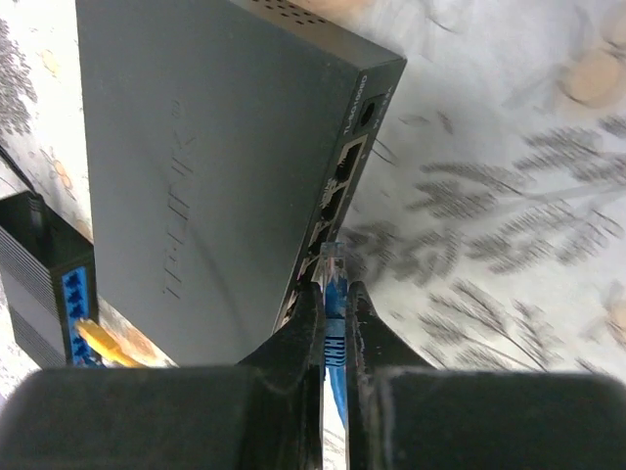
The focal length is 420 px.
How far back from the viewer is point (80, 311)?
0.272 meters

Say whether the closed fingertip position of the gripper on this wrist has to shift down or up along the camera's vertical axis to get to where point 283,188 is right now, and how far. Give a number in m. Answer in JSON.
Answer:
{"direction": "up", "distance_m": 0.033}

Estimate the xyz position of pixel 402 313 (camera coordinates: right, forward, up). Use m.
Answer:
(0.031, 0.144, -0.027)

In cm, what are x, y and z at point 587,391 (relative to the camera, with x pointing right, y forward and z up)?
(2.2, 3.2, -1.2)

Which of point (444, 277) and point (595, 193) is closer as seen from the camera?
point (595, 193)

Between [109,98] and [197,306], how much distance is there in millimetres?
81

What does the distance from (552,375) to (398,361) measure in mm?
49

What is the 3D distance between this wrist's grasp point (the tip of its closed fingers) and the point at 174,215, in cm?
6.3

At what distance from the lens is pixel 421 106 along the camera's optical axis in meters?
0.111

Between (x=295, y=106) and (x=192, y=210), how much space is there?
0.059m

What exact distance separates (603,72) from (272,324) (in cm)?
11.7

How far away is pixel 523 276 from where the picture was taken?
11.4 cm

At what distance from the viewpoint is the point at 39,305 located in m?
0.268

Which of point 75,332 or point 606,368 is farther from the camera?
point 75,332

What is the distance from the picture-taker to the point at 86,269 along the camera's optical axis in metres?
0.261

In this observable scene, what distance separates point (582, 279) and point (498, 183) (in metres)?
0.033

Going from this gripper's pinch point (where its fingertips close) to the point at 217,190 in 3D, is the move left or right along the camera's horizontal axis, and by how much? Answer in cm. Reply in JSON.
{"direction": "left", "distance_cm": 3.8}

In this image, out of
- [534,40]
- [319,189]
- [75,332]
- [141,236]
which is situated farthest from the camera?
[75,332]

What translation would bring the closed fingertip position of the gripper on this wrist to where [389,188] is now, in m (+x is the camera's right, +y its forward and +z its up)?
(0.015, -0.022, 0.034)

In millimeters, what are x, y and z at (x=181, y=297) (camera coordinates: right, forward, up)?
(-52, 172, -25)

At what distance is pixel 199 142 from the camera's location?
13.0 centimetres

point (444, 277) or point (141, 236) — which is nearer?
point (444, 277)

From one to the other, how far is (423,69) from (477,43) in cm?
1.5

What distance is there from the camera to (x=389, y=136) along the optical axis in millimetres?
120

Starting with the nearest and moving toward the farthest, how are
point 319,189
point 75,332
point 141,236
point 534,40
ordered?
point 534,40 → point 319,189 → point 141,236 → point 75,332

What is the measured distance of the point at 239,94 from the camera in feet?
0.373

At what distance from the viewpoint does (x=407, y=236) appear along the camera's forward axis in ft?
0.427
